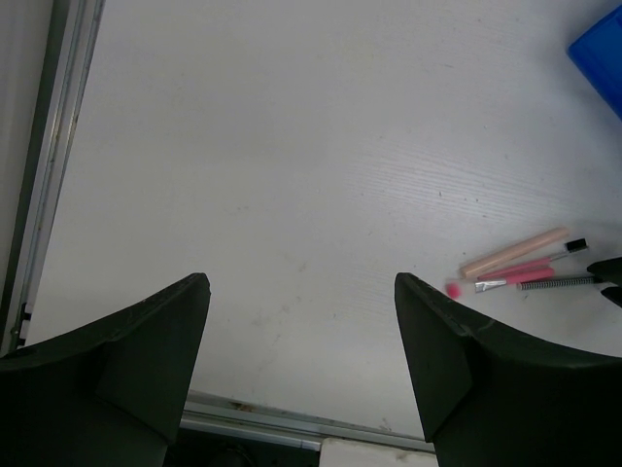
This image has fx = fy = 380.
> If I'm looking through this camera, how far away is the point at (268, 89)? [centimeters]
Roughly 42.7 cm.
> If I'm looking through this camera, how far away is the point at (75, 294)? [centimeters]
Roughly 41.6 cm.
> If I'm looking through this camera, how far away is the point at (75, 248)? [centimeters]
Roughly 41.7 cm.
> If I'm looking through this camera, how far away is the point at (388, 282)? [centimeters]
Roughly 42.8 cm.
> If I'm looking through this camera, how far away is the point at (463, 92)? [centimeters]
Roughly 43.3 cm.
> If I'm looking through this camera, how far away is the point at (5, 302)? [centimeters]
Roughly 42.8 cm.
